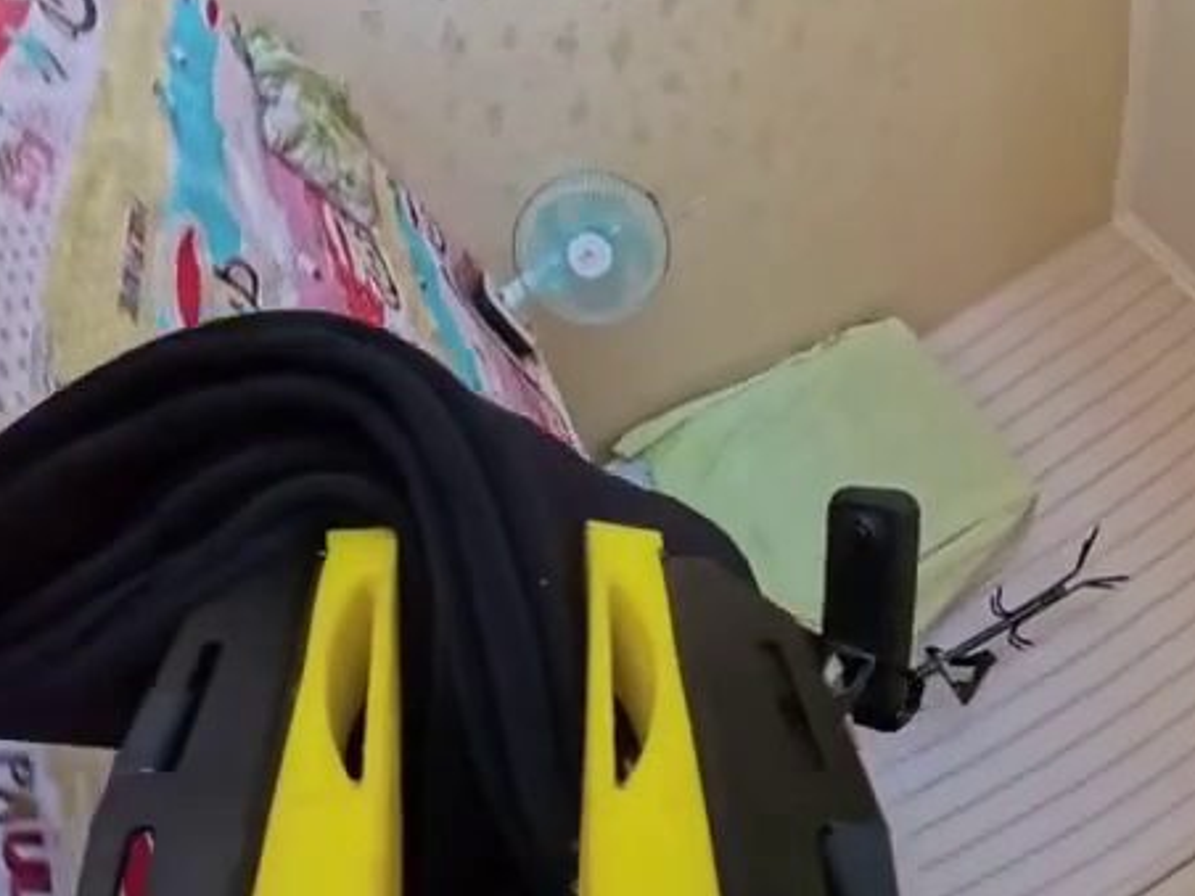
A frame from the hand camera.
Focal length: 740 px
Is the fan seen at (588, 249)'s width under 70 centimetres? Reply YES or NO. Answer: YES
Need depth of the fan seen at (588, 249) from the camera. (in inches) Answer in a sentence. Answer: In this image, the depth of the fan seen at (588, 249) is roughly 60.7 inches.
